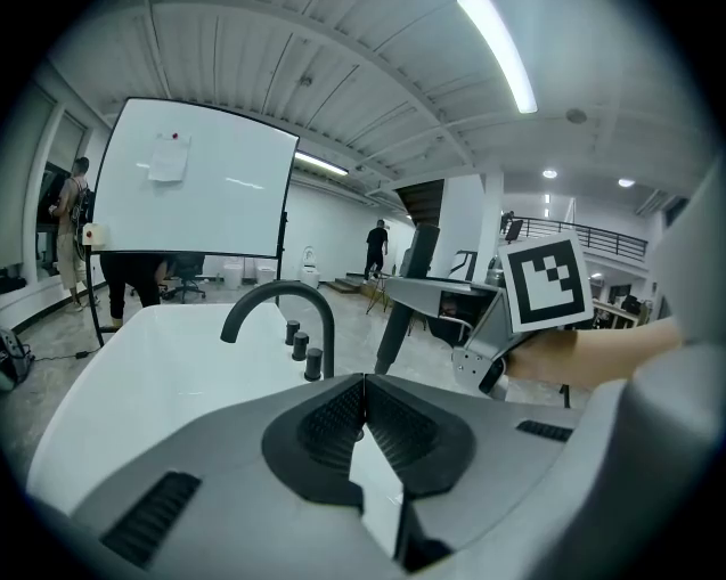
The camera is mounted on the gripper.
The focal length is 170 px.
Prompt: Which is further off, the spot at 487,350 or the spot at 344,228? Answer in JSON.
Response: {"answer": "spot at 344,228"}

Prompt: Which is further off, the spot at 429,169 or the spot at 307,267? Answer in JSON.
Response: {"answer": "spot at 307,267"}

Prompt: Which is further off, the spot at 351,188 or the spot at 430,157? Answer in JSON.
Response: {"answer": "spot at 351,188"}

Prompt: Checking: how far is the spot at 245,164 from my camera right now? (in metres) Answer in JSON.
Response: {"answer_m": 0.81}

